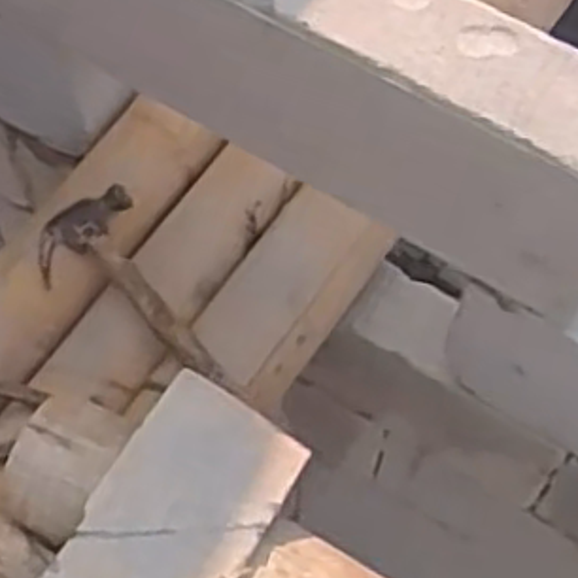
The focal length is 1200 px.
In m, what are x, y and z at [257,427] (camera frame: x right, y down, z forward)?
(-0.021, 0.092, 0.814)

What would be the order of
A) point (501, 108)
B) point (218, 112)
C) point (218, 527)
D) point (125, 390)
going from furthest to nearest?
point (125, 390)
point (218, 112)
point (218, 527)
point (501, 108)

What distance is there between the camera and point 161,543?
79.5 centimetres

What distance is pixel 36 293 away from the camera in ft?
3.302

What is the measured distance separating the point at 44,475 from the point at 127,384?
0.526 feet

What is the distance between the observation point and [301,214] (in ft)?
3.399

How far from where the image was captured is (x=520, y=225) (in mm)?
784

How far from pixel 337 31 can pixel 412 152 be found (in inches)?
4.19

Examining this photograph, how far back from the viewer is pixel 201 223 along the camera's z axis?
106.9cm

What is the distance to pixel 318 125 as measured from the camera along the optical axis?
2.669ft

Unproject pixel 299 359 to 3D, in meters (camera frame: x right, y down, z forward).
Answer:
(0.008, 0.057, 0.999)

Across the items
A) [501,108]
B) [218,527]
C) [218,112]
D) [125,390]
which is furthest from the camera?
[125,390]

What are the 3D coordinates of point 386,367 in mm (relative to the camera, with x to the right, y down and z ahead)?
(88, 70, 1106)

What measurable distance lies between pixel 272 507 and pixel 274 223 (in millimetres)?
304

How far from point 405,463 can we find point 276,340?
50.3 cm

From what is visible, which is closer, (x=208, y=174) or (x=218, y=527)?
(x=218, y=527)

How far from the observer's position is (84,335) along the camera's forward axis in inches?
39.08

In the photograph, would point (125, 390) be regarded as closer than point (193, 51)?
No

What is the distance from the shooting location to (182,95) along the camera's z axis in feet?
2.947

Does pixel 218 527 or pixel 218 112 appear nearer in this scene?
pixel 218 527

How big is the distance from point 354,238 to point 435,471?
0.492 meters

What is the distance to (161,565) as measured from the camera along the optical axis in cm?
79.0

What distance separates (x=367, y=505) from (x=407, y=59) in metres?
0.863
